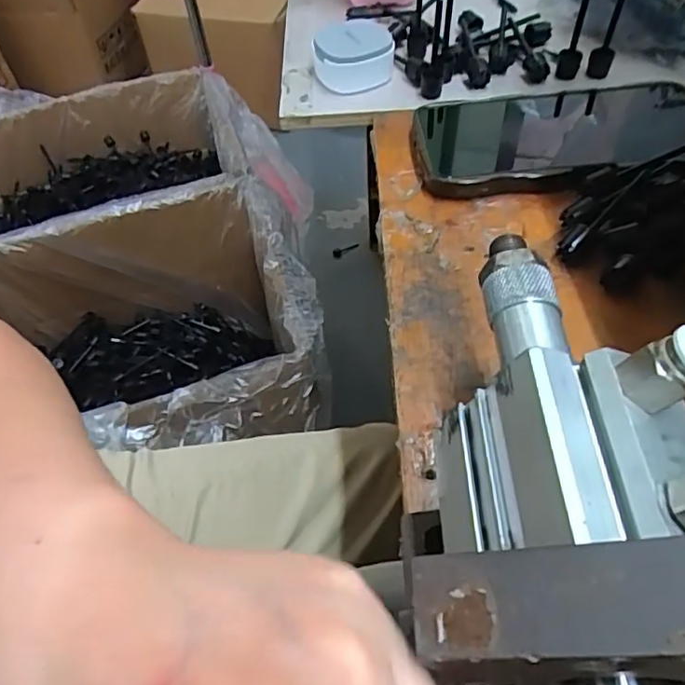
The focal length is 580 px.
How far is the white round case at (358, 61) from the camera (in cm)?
42.1
